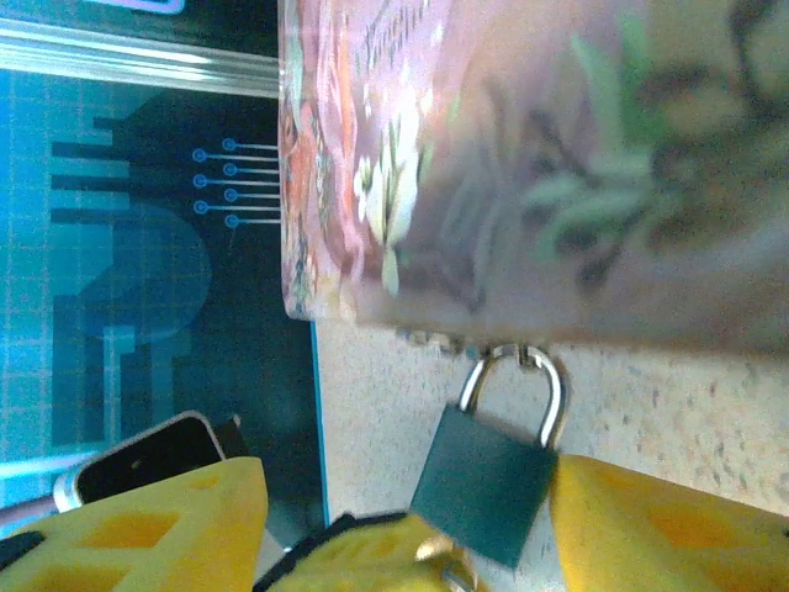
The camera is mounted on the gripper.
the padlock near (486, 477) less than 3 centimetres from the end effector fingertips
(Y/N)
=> Y
